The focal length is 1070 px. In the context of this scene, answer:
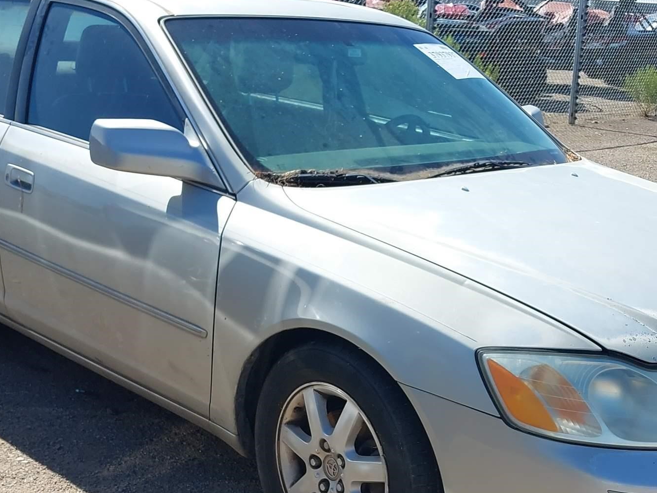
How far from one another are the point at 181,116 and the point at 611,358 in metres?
1.66

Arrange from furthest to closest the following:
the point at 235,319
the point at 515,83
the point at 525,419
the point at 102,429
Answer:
the point at 515,83 → the point at 102,429 → the point at 235,319 → the point at 525,419

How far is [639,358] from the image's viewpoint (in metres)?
2.55

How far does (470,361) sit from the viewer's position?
260 cm

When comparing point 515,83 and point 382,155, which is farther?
point 515,83

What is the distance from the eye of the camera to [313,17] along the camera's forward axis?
4170 mm

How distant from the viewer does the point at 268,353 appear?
3.14 meters

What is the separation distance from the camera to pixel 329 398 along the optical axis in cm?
298

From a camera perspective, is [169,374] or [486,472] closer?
[486,472]

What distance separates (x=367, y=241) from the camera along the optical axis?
9.71 ft

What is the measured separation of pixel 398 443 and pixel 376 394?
0.46ft

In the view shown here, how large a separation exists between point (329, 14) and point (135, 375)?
5.38 feet

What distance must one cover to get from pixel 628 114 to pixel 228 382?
1399cm

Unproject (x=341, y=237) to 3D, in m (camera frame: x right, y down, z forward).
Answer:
(0.04, -0.02, 3.00)

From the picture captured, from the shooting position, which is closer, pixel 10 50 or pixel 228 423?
pixel 228 423

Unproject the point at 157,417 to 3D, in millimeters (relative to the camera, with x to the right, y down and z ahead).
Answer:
(-683, 682, 4249)

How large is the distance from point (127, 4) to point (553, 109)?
12.7 metres

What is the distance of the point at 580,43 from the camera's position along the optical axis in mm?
14216

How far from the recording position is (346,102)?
12.7 feet

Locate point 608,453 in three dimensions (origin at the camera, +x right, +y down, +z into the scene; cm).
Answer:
(66, 49, 247)

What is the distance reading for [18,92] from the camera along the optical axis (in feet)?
13.6

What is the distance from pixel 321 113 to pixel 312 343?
41.1 inches

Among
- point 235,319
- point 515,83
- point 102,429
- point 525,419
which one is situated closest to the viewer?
point 525,419
